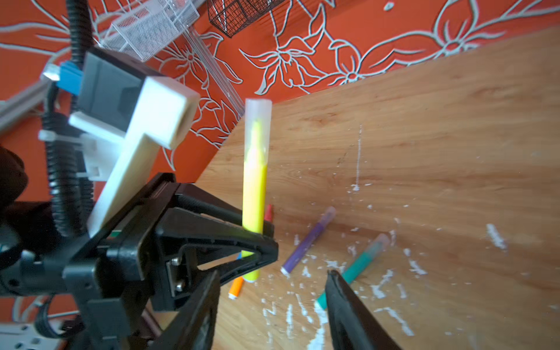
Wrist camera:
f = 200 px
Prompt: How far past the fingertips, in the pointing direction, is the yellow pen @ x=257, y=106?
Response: 57 millimeters

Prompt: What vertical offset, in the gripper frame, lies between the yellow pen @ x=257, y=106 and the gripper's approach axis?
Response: up by 66 millimeters

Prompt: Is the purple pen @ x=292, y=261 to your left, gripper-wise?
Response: no

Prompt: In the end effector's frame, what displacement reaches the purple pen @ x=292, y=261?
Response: right by 34 millimeters / down by 185 millimeters / forward by 162 millimeters

